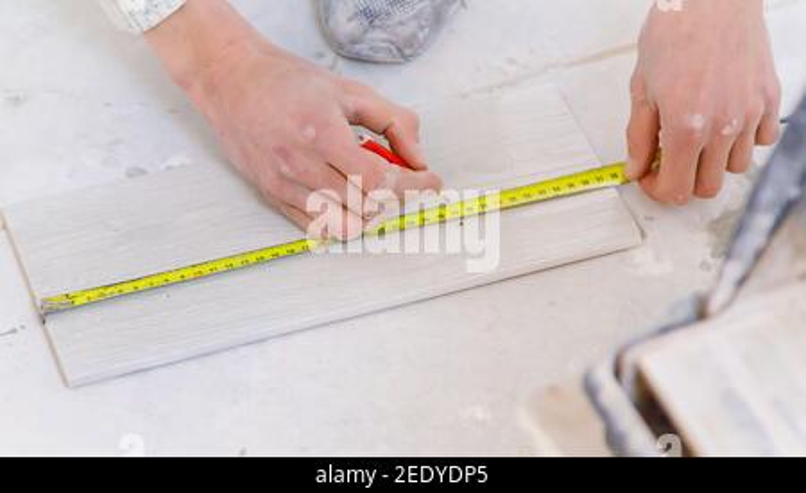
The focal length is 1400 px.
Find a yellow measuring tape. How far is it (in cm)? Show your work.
Location: (384, 228)
Opposite edges: (40, 309), (620, 174)
Size in the image = √((620 - 40)² + (309 - 174)²) = 596 px
Actual size ≈ 39.0 cm
Distance from the camera = focal length × actual size / size in the image = 1400 × 39.0 / 596 = 91.6 cm
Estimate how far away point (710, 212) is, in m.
0.919
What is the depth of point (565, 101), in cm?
97.2
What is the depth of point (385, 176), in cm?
86.1
